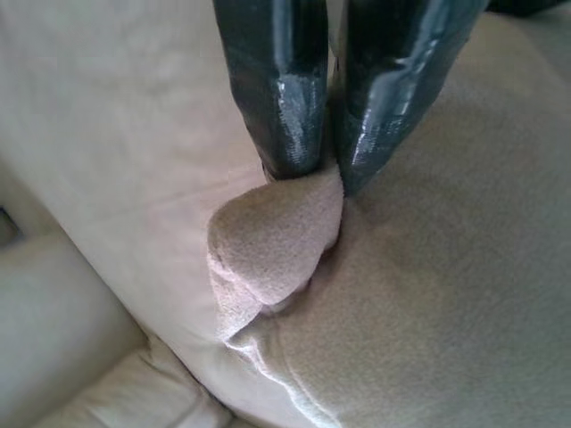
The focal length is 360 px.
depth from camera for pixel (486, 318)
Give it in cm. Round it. Roughly 9 centimetres from the viewpoint.
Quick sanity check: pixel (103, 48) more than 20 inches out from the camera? Nope.
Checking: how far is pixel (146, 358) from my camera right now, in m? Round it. Estimated at 0.75 metres.
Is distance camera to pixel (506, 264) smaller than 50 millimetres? Nope.
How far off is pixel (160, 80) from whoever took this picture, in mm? Estimated at 332 millimetres.
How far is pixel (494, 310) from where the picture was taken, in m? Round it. I'd estimate 0.09 metres.
